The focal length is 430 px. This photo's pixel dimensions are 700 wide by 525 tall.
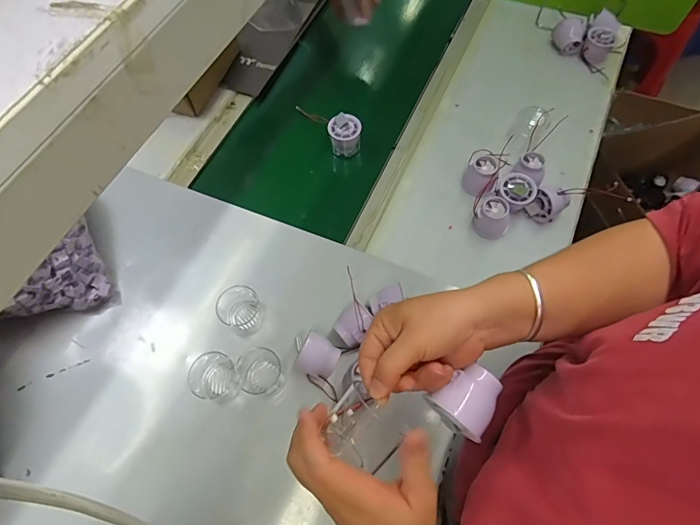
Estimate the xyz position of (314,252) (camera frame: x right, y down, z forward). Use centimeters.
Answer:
(-5.5, -1.6, 65.6)

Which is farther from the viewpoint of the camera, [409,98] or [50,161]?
[409,98]

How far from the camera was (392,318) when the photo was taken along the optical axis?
0.353m

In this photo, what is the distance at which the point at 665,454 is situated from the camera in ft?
0.705

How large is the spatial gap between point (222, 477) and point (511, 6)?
1020 mm

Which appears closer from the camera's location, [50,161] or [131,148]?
[50,161]

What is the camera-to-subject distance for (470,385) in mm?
359

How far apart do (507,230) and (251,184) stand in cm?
47.1

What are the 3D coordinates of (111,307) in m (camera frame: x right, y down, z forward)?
(-0.358, 0.067, 0.642)

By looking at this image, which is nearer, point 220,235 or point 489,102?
point 220,235

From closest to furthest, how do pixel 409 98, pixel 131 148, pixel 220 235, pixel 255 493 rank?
pixel 131 148 < pixel 255 493 < pixel 220 235 < pixel 409 98

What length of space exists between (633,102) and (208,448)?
1.497 metres

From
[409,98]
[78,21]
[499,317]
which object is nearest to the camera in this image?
[78,21]

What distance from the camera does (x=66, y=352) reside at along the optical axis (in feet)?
2.026

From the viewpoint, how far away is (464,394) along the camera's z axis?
35.7cm

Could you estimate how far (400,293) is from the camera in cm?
60.1

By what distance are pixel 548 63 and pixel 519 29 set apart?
9.5 cm

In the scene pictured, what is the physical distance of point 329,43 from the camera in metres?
0.988

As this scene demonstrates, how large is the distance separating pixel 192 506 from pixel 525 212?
2.098ft

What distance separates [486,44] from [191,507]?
939 millimetres

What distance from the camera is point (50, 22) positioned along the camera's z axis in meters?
0.185

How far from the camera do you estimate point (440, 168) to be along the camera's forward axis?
79.3 centimetres

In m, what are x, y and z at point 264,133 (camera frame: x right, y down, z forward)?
(-0.163, -0.247, 0.821)
